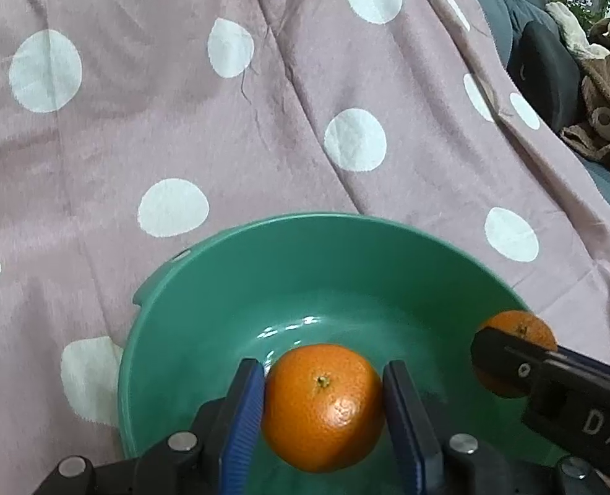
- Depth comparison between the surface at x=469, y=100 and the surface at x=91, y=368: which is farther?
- the surface at x=469, y=100
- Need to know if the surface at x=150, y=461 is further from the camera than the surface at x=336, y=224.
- no
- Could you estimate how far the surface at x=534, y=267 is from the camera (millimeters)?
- around 334 mm
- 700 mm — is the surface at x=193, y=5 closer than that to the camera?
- yes
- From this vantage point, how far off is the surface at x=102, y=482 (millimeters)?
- around 65 mm
